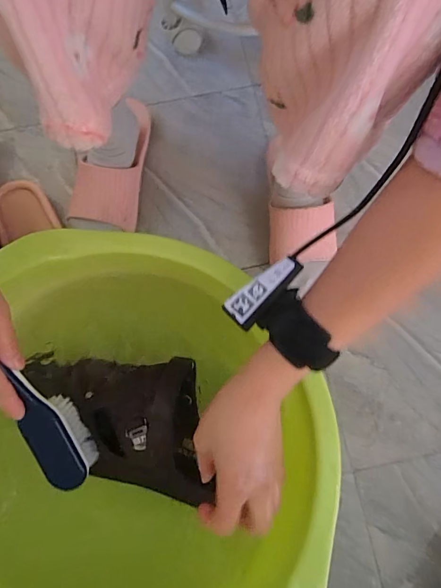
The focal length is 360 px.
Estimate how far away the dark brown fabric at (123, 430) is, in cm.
35.7
